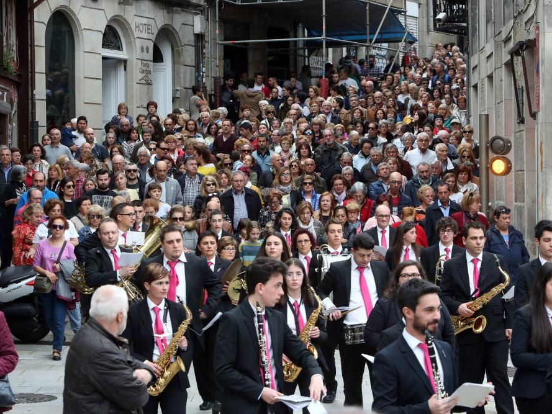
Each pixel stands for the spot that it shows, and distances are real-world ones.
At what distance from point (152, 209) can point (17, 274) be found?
8.21 ft

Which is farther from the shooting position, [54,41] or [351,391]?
[54,41]

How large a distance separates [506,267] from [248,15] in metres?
47.9

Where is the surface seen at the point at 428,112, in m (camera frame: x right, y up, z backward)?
(3.44, 2.12, -46.44)

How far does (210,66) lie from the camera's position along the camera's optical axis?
62325 millimetres

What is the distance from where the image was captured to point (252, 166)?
36033mm

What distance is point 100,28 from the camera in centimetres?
5341

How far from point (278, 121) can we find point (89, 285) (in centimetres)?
2393

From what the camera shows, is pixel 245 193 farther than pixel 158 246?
Yes

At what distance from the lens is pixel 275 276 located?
13.4 metres

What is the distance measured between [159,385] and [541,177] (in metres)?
13.0

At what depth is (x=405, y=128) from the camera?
41.4 m

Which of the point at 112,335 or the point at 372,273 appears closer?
the point at 112,335

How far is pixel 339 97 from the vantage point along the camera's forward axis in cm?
4900

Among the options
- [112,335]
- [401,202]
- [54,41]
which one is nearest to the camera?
[112,335]

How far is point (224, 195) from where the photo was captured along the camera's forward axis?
103ft

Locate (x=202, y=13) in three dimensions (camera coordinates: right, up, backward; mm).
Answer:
(-2229, 5826, -62262)

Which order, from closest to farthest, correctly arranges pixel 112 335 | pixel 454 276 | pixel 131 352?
1. pixel 112 335
2. pixel 131 352
3. pixel 454 276

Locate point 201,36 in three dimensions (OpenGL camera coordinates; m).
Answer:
(-2.26, 5.17, -62.51)

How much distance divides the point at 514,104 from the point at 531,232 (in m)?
4.57

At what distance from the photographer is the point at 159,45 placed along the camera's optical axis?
6021 centimetres

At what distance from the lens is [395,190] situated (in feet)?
100

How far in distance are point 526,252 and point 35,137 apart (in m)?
25.1
